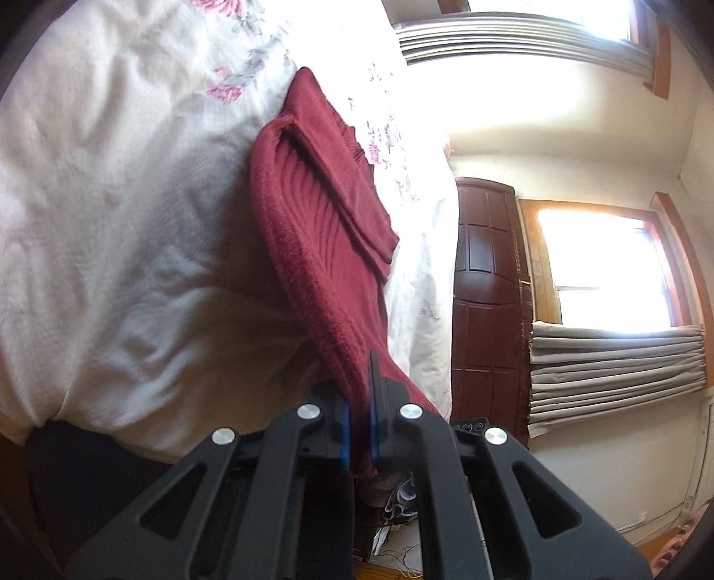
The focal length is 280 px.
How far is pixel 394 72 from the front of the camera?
0.885 meters

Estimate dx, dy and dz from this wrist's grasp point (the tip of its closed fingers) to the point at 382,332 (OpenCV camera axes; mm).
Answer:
(51, 48, 448)

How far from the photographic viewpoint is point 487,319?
1283 mm

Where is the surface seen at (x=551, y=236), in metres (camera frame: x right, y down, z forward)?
(1.318, -0.392, 1.516)

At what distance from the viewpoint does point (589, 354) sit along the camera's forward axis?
1013 mm

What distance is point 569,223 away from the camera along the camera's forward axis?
1496mm

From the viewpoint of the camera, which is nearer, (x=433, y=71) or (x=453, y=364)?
(x=453, y=364)

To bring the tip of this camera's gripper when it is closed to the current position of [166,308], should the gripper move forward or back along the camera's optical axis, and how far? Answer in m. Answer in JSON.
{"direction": "forward", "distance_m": 0.058}

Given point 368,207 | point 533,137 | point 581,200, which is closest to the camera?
point 368,207

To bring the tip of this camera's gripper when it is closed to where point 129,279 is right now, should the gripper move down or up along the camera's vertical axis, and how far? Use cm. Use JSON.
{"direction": "up", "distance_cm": 4.6}

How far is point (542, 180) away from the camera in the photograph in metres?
1.692

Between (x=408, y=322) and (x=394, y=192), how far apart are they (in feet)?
1.344

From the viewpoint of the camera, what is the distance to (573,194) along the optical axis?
153.8 cm

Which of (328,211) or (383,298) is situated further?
(383,298)

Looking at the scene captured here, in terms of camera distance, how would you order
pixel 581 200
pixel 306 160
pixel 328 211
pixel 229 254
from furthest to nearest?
1. pixel 581 200
2. pixel 328 211
3. pixel 306 160
4. pixel 229 254

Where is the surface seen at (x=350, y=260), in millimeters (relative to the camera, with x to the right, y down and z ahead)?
(-15, -59, 497)

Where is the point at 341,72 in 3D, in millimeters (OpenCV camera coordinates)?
(-42, -543, 515)

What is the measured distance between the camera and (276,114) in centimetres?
30.4

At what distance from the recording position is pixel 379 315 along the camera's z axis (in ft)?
1.901

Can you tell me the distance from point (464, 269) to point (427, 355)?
0.693 meters

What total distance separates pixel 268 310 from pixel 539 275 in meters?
1.646

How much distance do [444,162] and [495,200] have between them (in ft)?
1.775

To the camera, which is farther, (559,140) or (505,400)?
(559,140)

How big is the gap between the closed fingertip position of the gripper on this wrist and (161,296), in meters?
0.173

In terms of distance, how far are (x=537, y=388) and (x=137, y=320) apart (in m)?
1.421

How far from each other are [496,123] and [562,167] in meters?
0.687

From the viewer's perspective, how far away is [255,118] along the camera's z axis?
0.263 m
